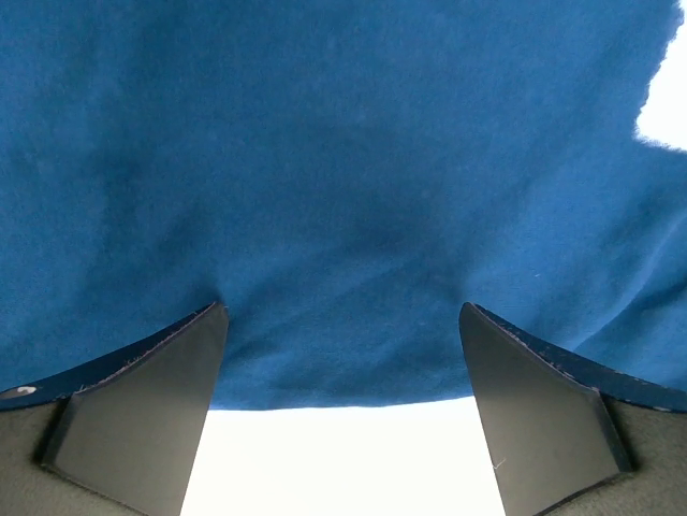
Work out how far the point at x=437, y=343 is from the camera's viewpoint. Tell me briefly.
Around 17.0 centimetres.
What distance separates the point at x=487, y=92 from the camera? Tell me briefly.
Looks like 14.1 centimetres.
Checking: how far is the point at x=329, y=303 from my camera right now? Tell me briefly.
About 15.8 centimetres.
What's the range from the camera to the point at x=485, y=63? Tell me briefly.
Roughly 13.8 centimetres from the viewpoint.
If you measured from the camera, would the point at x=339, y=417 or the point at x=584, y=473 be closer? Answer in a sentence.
The point at x=584, y=473 is nearer the lens.
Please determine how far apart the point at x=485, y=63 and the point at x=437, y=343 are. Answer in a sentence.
My estimate is 10.3 centimetres.
